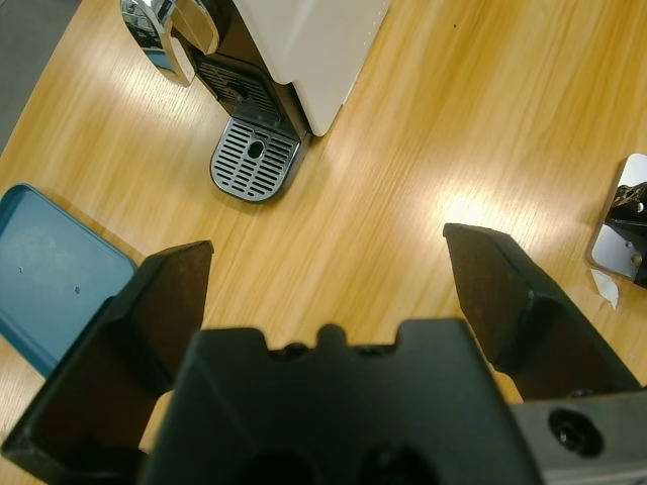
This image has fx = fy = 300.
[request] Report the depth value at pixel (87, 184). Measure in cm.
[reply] 36.4 cm
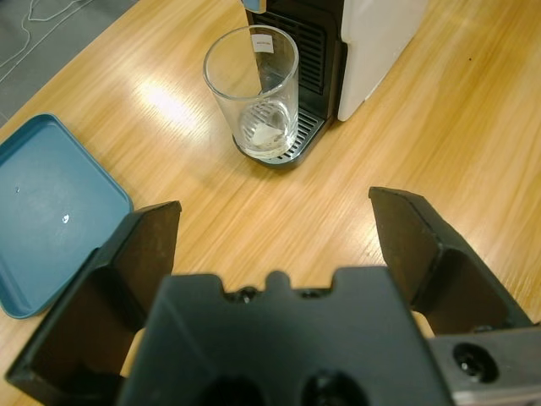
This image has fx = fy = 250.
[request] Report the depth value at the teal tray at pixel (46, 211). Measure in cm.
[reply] 29.1 cm
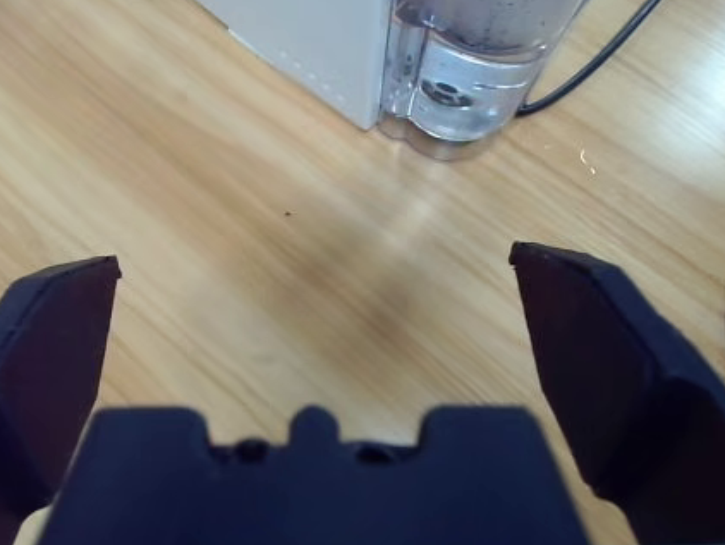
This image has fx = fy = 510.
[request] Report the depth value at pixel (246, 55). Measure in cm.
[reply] 34.8 cm
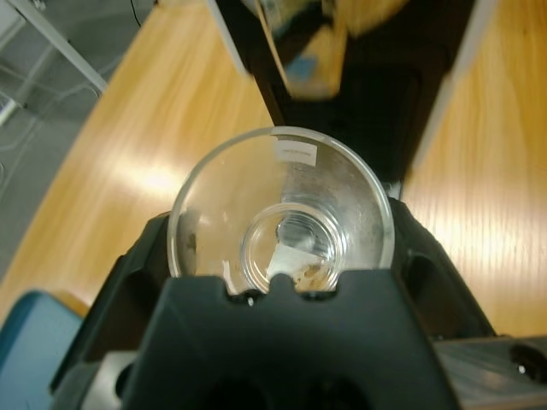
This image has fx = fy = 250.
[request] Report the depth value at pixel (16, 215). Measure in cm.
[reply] 155.0 cm
